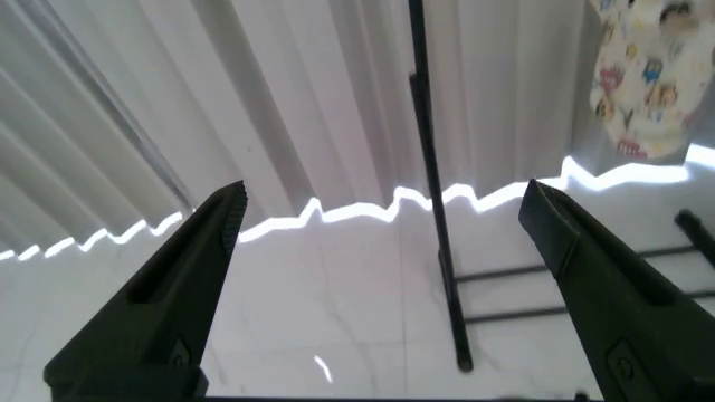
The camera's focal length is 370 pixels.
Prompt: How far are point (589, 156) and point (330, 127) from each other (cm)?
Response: 83.4

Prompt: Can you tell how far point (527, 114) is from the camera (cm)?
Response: 107.5

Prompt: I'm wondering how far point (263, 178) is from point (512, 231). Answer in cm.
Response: 84.7

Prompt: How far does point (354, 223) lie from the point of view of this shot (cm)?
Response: 133.3

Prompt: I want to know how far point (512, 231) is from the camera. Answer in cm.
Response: 117.2

